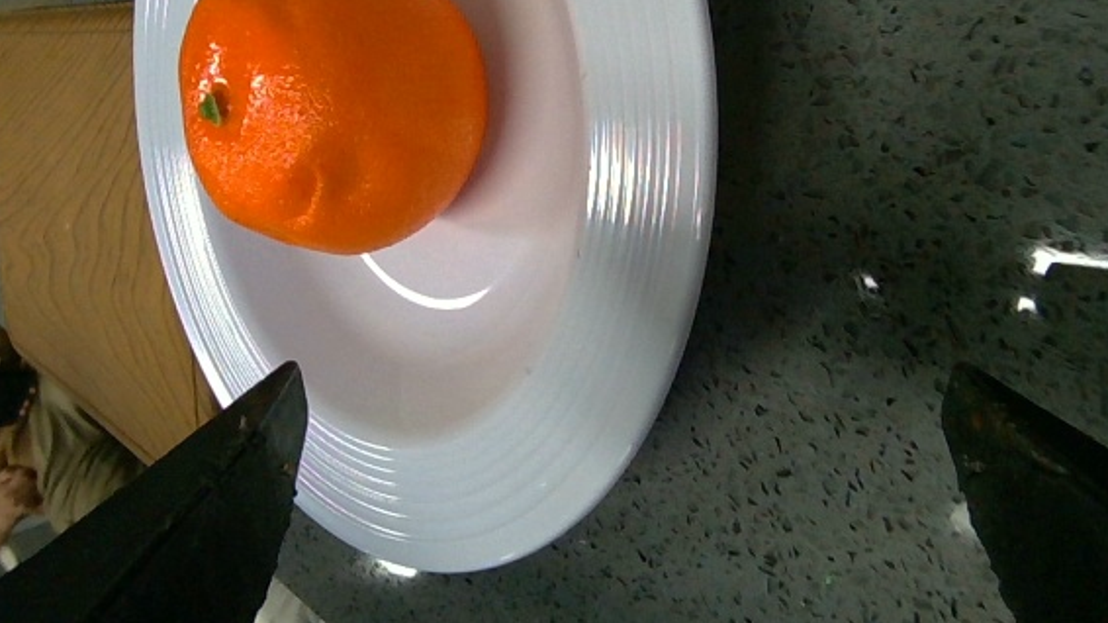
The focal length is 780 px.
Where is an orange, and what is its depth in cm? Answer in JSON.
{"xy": [333, 83], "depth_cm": 15.4}
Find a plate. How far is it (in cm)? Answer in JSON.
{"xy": [490, 361], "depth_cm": 18.7}
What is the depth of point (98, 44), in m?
0.330
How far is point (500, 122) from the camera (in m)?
0.190
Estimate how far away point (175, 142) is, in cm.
24.9
